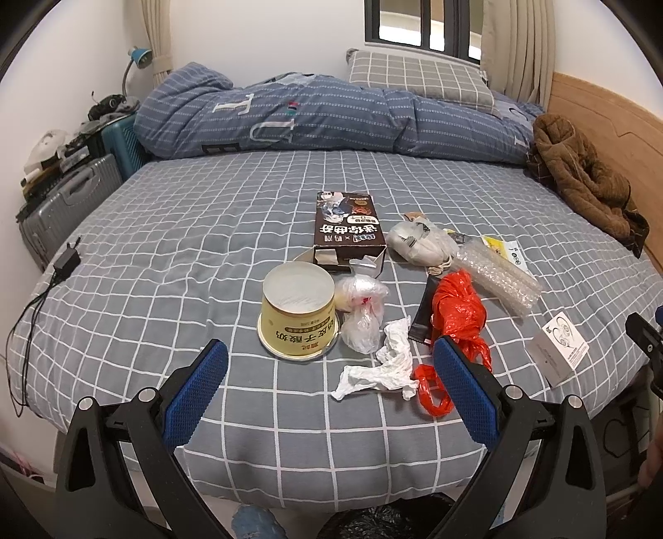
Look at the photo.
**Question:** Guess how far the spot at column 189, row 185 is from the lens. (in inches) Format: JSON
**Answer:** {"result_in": 23.9}

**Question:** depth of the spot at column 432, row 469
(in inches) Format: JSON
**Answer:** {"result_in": 6.5}

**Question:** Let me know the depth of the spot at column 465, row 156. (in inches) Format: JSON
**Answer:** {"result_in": 30.1}

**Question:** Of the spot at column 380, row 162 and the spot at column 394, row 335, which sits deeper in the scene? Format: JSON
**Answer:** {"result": "spot at column 380, row 162"}

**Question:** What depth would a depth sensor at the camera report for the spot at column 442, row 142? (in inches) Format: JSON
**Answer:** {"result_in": 28.5}

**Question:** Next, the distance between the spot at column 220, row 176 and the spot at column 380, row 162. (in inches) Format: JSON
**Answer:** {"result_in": 18.4}

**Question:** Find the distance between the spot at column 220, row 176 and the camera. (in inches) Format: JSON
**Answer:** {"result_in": 25.1}

